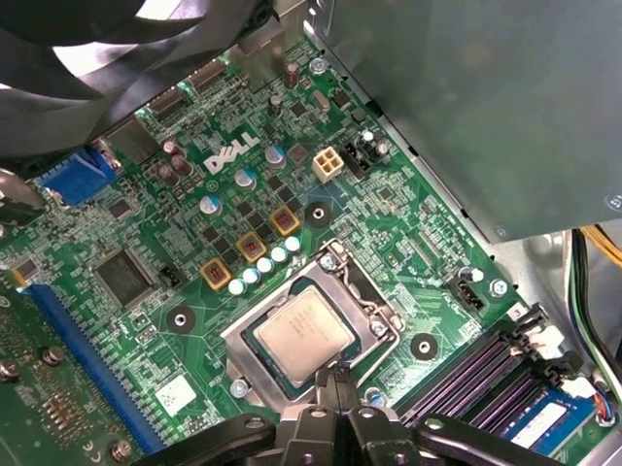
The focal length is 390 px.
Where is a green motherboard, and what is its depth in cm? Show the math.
Pixel: (409, 243)
Endpoints: (119, 381), (398, 148)
Apparent span = √((398 - 119)² + (381 - 148)²) = 363 px
Physical span ≈ 16.1 cm
Depth = focal length × physical span / apparent span = 390 × 16.1 / 363 = 17.3 cm
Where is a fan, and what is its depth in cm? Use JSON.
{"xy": [85, 62], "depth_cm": 11.6}
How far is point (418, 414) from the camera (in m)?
0.162
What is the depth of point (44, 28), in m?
0.082
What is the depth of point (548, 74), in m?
0.104
